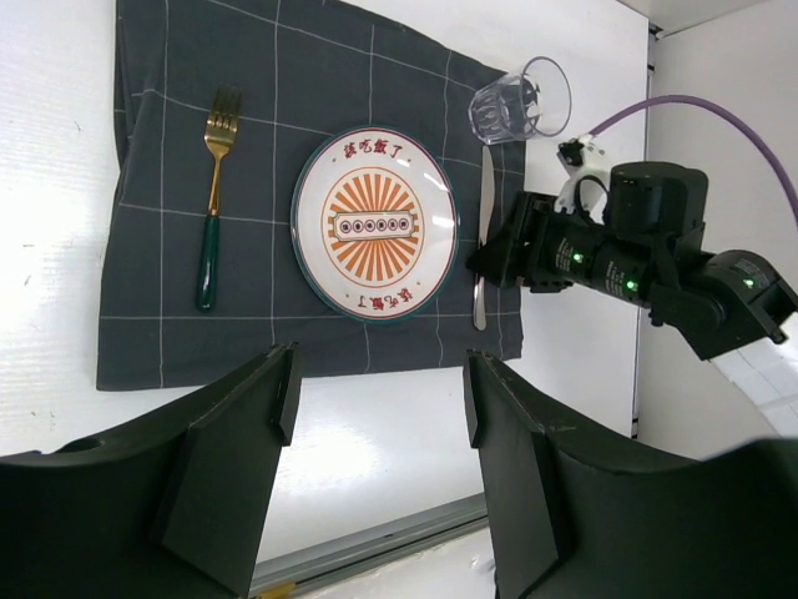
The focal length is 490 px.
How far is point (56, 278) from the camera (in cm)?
36.5
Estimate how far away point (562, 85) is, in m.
0.566
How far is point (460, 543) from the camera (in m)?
0.610
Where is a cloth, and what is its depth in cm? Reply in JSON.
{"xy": [319, 68], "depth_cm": 46.5}
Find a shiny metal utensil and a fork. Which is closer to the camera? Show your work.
Shiny metal utensil: pixel (489, 187), depth ~ 59.7 cm
Fork: pixel (222, 117), depth ~ 41.8 cm
Depths: 41.8 < 59.7
Closer: fork
